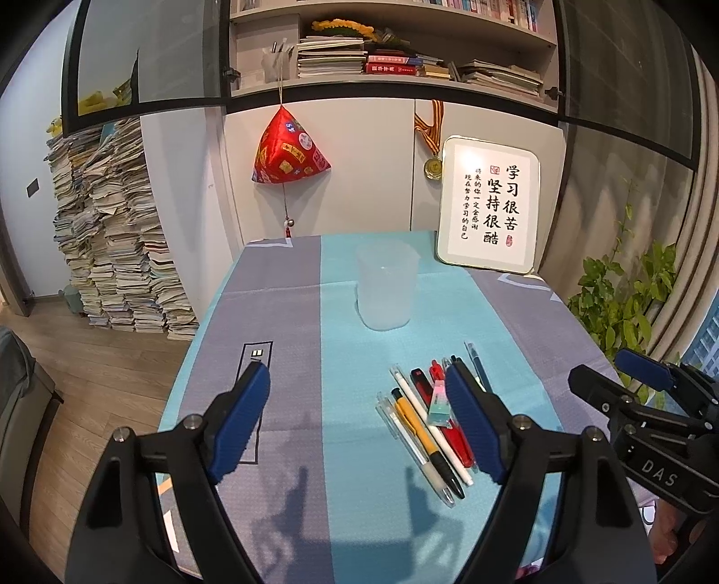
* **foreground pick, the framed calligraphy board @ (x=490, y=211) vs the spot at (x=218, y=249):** The framed calligraphy board @ (x=490, y=211).
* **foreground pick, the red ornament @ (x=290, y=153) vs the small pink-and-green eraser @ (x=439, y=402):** The small pink-and-green eraser.
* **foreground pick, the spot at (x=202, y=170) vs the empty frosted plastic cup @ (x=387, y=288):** The empty frosted plastic cup @ (x=387, y=288).
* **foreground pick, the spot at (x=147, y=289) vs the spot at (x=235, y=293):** The spot at (x=235, y=293).
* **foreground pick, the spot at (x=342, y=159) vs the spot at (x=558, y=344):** The spot at (x=558, y=344).
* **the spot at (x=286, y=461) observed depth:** 0.210 meters.
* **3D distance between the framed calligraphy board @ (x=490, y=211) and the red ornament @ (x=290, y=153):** 0.432 meters.
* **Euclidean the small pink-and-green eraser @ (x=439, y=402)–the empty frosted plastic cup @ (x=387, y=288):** 0.139 meters.
